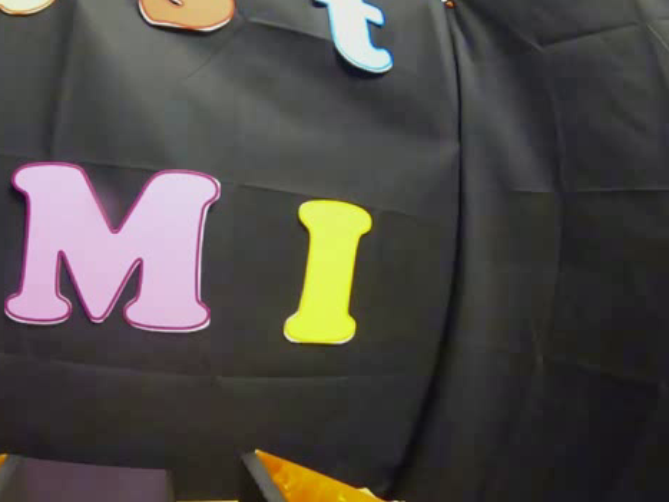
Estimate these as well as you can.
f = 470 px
- please estimate depth for the surface at <207, 333>
- 0.809 meters from the camera.
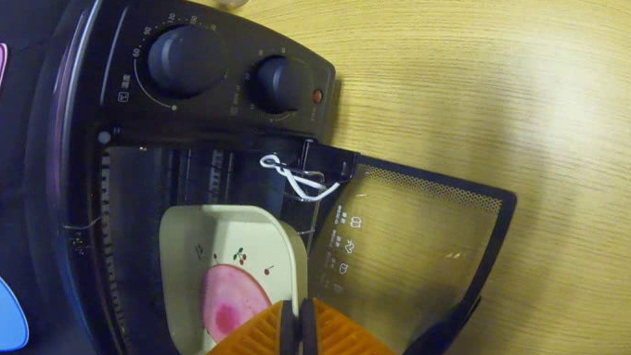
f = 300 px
- please estimate depth for the plate at <251, 236>
- 0.182 meters from the camera.
